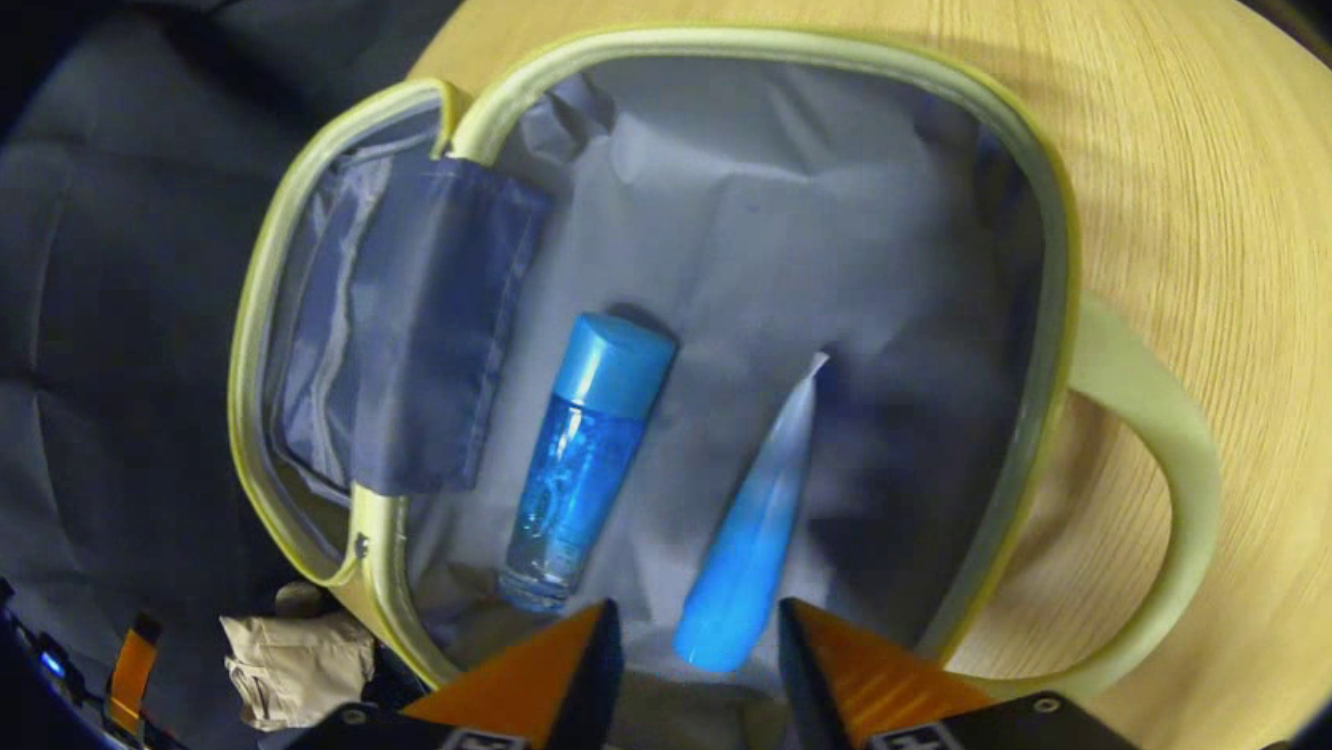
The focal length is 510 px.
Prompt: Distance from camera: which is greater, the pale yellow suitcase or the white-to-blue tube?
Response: the white-to-blue tube

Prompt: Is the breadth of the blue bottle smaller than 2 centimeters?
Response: nope

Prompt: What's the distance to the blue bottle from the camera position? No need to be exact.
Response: 18 centimeters

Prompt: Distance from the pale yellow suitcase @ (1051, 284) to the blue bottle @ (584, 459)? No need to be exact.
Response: 16 centimeters

